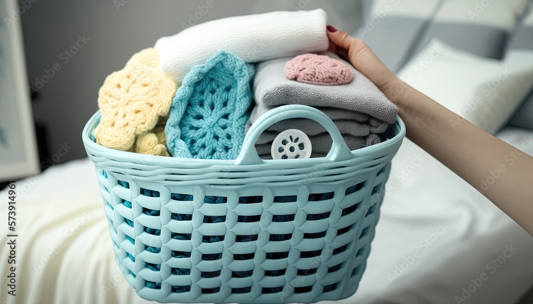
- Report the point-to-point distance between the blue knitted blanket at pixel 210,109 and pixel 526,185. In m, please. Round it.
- 0.44 m
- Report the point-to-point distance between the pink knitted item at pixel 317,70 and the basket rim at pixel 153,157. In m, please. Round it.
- 0.26 m
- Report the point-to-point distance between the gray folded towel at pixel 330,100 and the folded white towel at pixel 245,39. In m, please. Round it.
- 0.17 m
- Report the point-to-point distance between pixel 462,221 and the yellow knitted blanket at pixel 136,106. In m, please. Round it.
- 0.68 m
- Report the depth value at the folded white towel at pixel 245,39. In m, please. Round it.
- 0.80 m
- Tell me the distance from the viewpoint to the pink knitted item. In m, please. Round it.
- 0.77 m
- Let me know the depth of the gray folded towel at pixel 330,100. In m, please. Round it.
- 0.73 m
